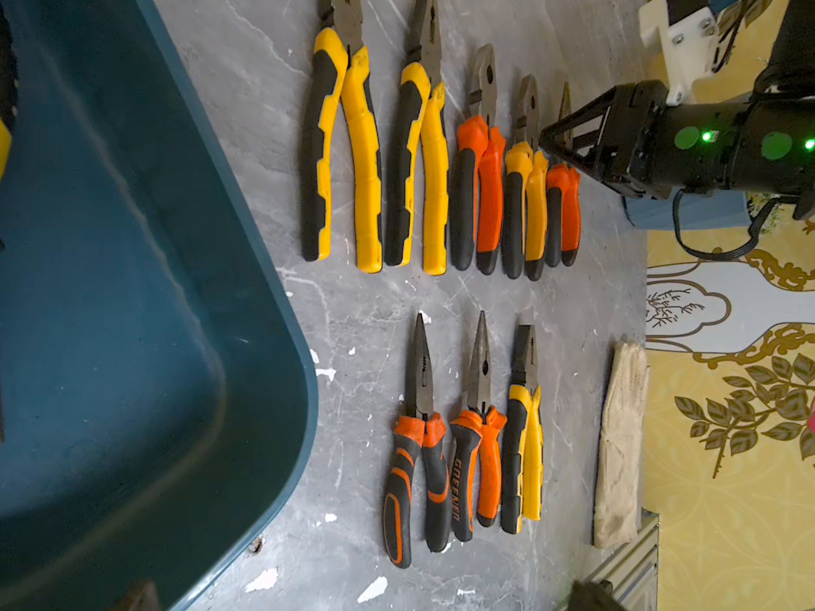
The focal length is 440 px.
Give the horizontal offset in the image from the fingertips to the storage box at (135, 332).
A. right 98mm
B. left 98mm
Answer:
B
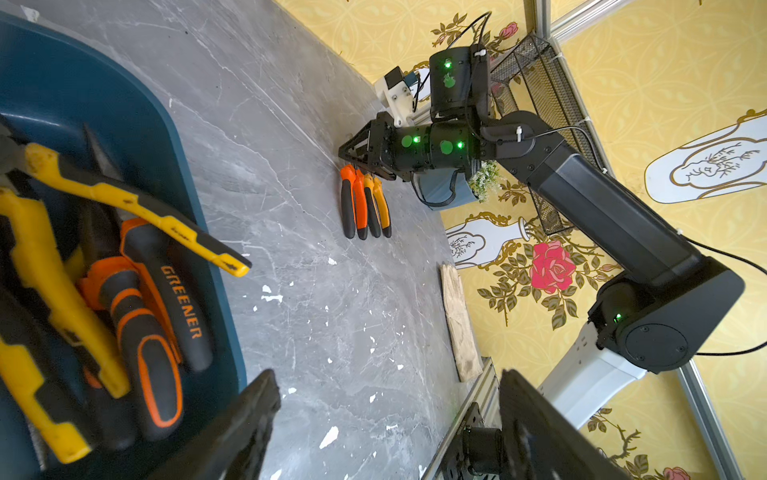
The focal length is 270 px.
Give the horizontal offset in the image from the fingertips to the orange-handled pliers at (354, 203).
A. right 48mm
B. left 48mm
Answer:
B
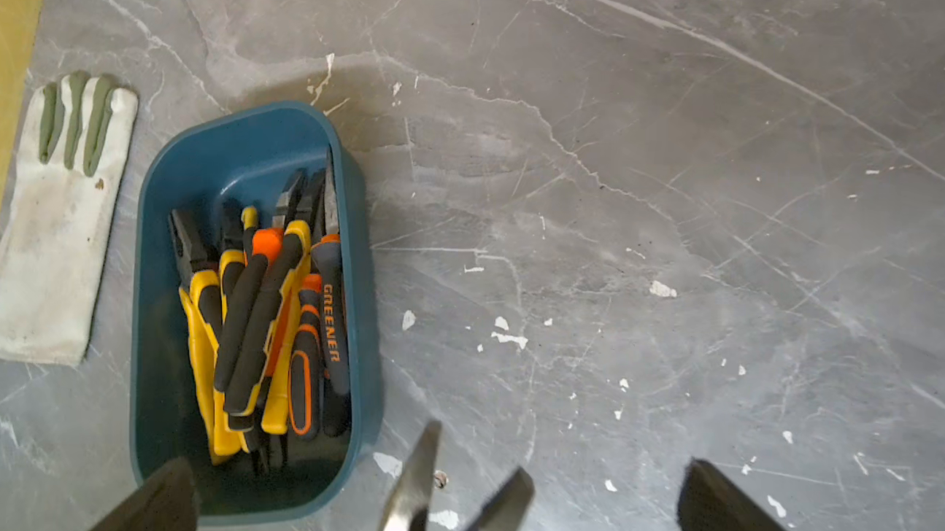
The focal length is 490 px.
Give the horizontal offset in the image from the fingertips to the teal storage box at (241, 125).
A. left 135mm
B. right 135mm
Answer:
A
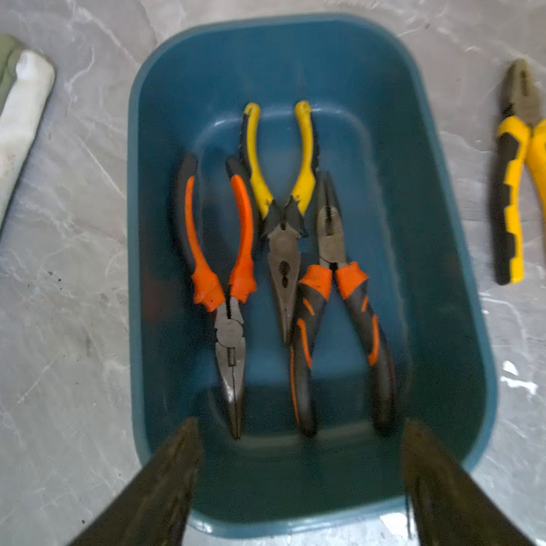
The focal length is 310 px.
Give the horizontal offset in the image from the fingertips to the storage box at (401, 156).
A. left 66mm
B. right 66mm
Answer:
B
